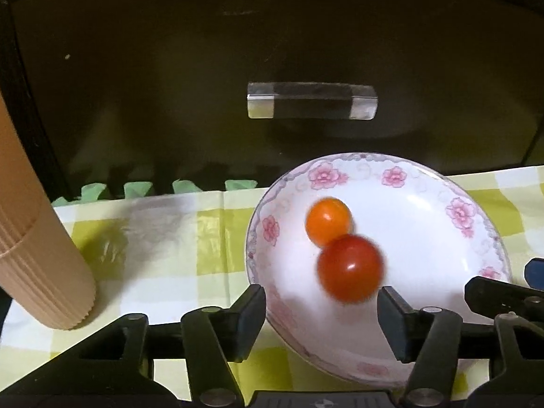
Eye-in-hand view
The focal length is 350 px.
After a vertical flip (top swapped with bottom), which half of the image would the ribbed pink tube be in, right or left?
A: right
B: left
B
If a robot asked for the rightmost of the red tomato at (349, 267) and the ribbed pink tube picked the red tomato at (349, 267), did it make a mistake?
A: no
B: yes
A
